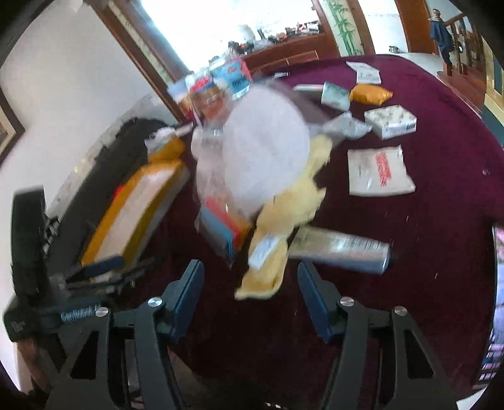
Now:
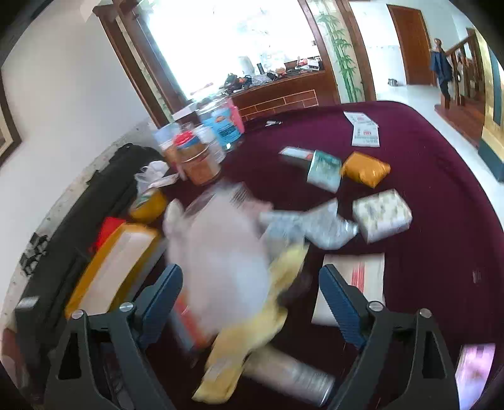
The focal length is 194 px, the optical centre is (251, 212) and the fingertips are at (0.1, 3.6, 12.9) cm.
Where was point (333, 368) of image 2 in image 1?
[381, 236]
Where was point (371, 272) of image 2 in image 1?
[392, 156]
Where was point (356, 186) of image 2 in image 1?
[364, 106]
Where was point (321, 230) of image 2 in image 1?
[341, 127]
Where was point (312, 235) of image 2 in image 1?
[334, 133]
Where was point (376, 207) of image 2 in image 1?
[385, 114]
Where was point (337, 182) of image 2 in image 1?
[347, 103]
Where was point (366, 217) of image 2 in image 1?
[377, 119]
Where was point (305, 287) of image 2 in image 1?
[336, 173]
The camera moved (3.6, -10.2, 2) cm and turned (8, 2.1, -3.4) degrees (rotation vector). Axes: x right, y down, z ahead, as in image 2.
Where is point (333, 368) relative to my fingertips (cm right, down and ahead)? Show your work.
Match in image 1: (381, 236)
Lens distortion: too large to triangulate
Depth by eye ≈ 13.2 cm
Right of the camera ≈ 8.2 cm
Down from the camera ≈ 15.5 cm
Offset = (right, down, depth) − fingertips = (8.2, 15.5, 13.2) − (0.1, 3.6, 12.9) = (8.1, 11.9, 0.3) cm
Is that point where the fingertips would close? no
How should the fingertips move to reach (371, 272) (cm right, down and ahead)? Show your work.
Match in image 1: (392, 156)
Lens distortion: too large to triangulate
Depth by eye ≈ 18.3 cm
Right of the camera ≈ 13.7 cm
Down from the camera ≈ 6.9 cm
Offset = (right, down, depth) − fingertips = (13.7, 6.9, 18.3) − (0.1, 3.6, 12.9) = (13.6, 3.3, 5.4) cm
Is that point where the fingertips would close? no
